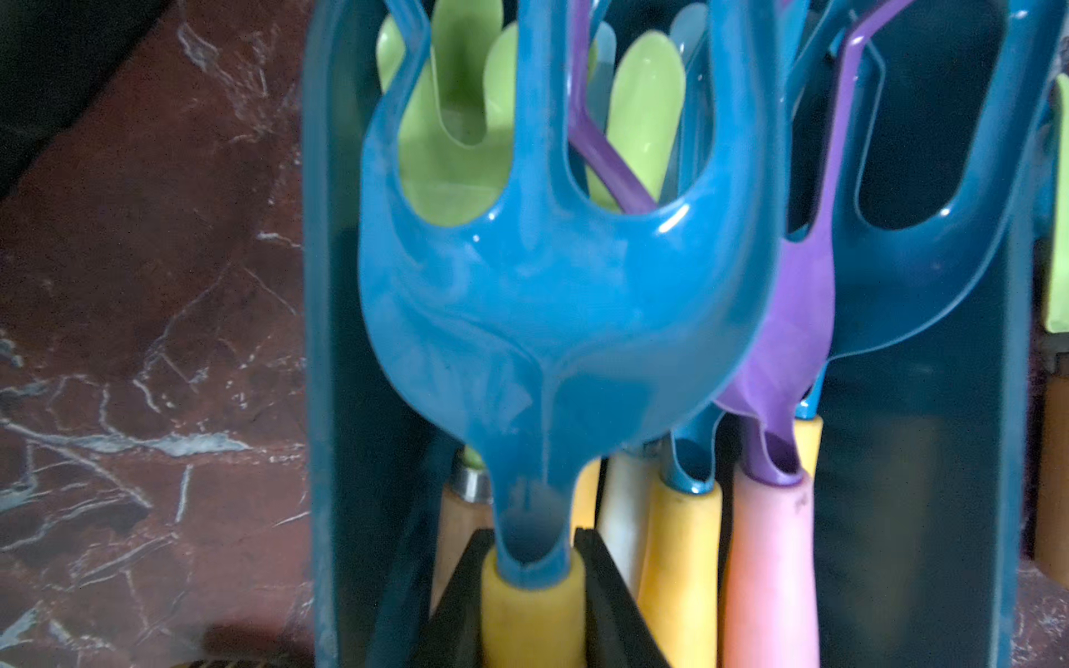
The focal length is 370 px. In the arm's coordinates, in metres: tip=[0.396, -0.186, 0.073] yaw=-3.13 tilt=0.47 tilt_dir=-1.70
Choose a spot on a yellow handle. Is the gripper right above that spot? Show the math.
Yellow handle: pixel (677, 590)
Where the gripper would land: (534, 544)
Offset right in the image ≈ 0.038 m
Offset up in the image ≈ -0.014 m
Image right, in the arm's axes = (cos(yaw), sin(yaw)) = (cos(-3.13), sin(-3.13)) = (-1.000, -0.012)
Image up, in the arm's axes = (-sin(yaw), cos(yaw)) = (0.012, -1.000)
Move = offset right * image right + offset up * image up = 0.038 * (-1.000, -0.012) + (-0.014) * (0.012, -1.000) = (-0.038, 0.014) m
Target = tip + move = (0.396, -0.186) + (-0.038, 0.014) = (0.358, -0.172) m
Distance to move = sqrt((-0.038)^2 + 0.014^2) = 0.040 m
Lined up (within 0.02 m)? 0.040 >= 0.02, so no
